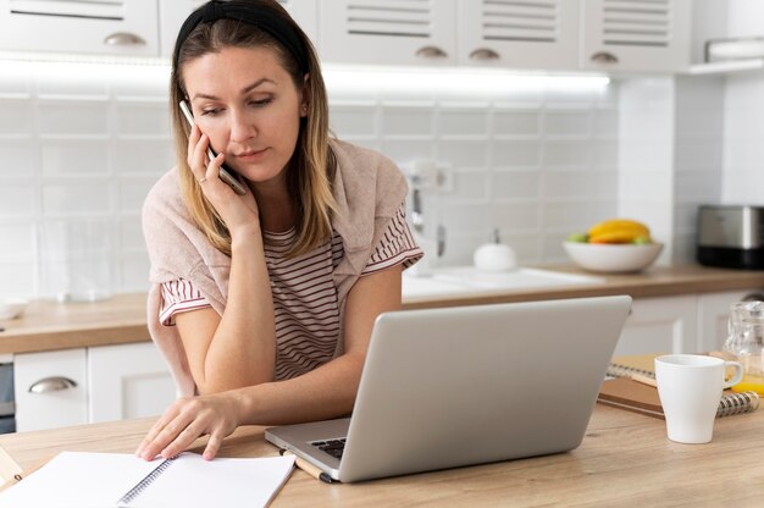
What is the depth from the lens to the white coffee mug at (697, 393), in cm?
133.1
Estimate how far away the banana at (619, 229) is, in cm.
332.0
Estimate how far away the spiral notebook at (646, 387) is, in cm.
153.4
